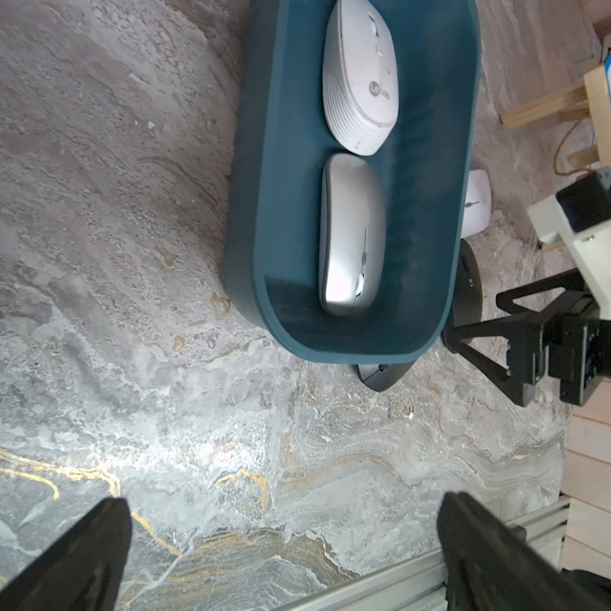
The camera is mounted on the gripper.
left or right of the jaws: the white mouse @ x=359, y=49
right
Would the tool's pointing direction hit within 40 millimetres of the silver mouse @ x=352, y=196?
No.
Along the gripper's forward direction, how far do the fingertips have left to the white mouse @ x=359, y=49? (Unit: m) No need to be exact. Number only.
0.20
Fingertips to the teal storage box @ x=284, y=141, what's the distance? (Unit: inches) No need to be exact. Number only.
8
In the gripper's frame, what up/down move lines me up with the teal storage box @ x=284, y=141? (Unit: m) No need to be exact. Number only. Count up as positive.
0.08
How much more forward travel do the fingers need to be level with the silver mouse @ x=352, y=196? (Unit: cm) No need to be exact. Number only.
18
